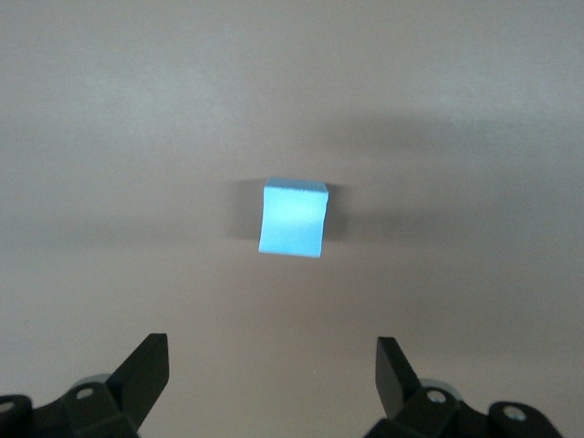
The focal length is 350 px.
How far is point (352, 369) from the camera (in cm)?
43.2
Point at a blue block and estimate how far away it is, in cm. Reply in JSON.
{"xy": [292, 219], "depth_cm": 32.1}
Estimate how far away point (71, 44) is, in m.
0.333
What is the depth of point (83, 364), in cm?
43.2
